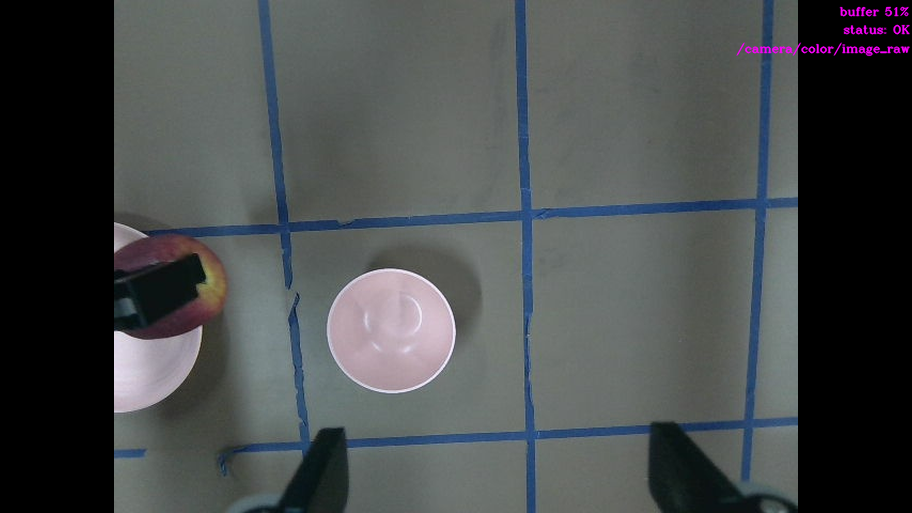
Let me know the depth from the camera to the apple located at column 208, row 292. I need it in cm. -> 43.3 cm
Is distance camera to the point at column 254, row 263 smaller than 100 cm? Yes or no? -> yes
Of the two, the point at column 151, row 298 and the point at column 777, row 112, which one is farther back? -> the point at column 777, row 112
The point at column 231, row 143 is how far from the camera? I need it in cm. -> 48.2 cm
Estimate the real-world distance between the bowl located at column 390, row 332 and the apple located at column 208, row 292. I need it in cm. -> 17.4 cm
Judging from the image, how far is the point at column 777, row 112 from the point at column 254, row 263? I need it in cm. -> 53.8 cm
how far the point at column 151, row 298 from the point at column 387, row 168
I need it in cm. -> 23.5 cm
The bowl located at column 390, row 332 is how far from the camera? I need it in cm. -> 51.2 cm
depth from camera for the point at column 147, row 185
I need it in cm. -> 48.7 cm
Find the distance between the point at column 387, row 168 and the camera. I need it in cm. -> 48.9 cm
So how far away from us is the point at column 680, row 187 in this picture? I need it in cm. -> 49.3 cm
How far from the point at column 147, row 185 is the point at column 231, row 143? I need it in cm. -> 9.4 cm
